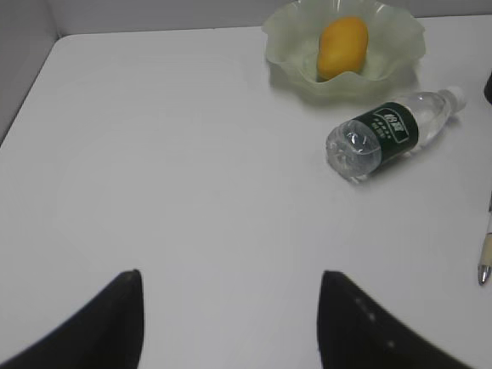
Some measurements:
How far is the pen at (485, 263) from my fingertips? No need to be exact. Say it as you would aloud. Thirty-three centimetres.
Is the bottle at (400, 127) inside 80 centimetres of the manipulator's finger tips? Yes.
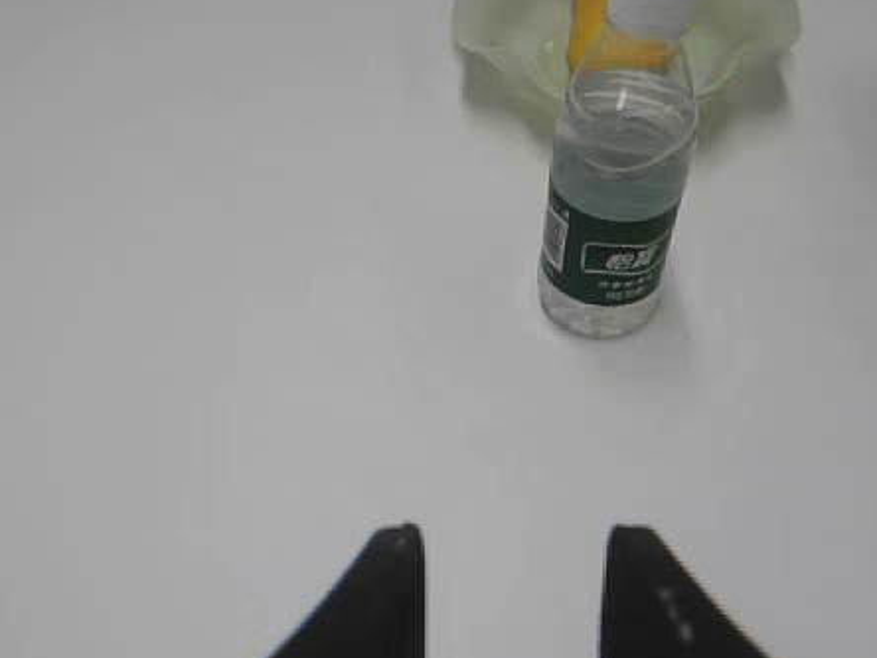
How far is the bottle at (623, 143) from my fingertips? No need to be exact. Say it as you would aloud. Twenty-eight centimetres.
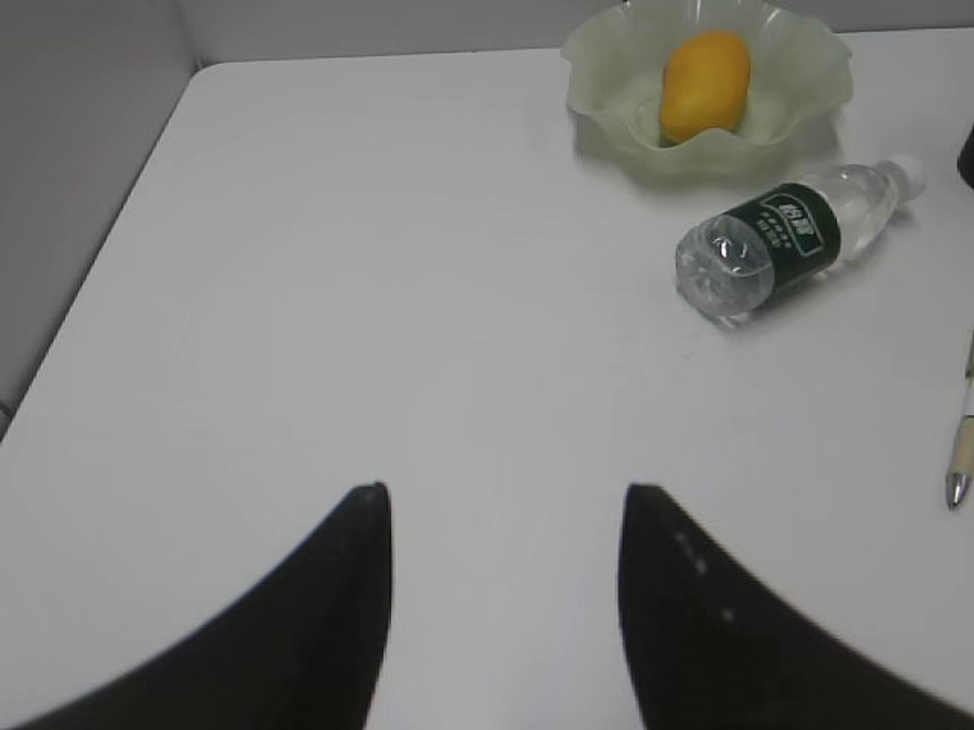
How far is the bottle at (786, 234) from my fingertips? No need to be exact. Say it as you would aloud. Thirty-five centimetres.
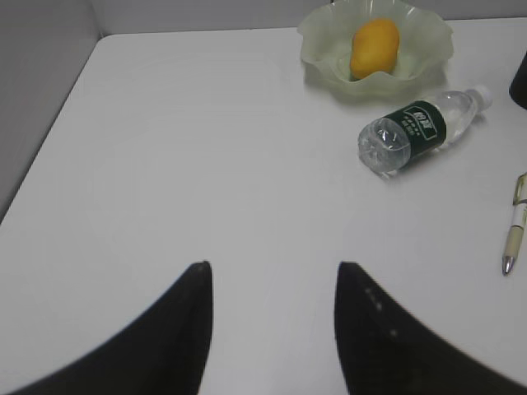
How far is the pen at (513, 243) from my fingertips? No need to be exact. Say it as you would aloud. Thirty-four centimetres.
